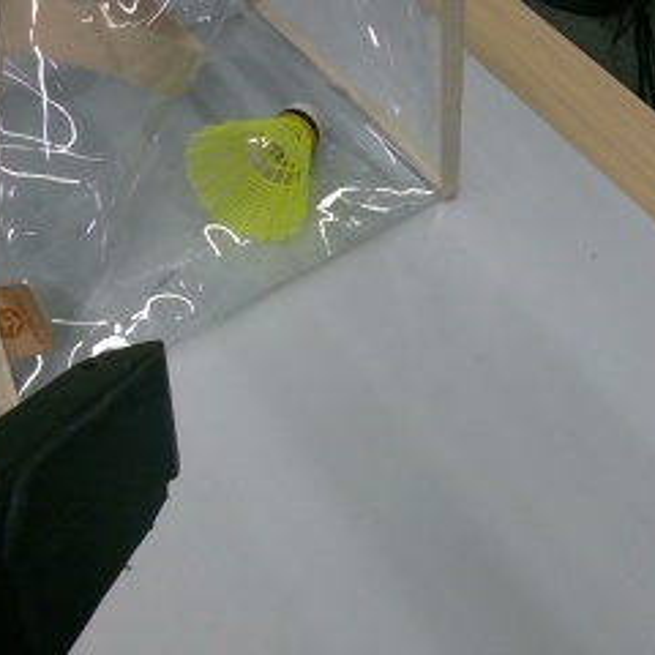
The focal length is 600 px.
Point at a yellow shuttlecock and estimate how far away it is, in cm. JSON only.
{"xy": [249, 156], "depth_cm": 29.7}
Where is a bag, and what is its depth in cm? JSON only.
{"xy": [124, 156], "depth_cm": 32.4}
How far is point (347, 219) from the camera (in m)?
0.325
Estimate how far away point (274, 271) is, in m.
0.305
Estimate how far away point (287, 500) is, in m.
0.254
